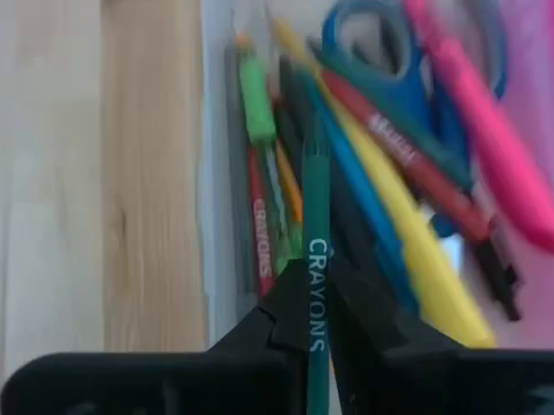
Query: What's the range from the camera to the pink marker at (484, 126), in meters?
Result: 0.141 m
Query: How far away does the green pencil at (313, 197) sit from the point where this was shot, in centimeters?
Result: 10.5 cm
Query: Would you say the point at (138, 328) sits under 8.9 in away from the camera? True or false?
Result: True
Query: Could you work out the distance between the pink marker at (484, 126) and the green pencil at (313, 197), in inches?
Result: 3.2 in
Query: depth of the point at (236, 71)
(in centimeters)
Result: 18.0 cm
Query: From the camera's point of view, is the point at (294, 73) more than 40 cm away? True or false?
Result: False
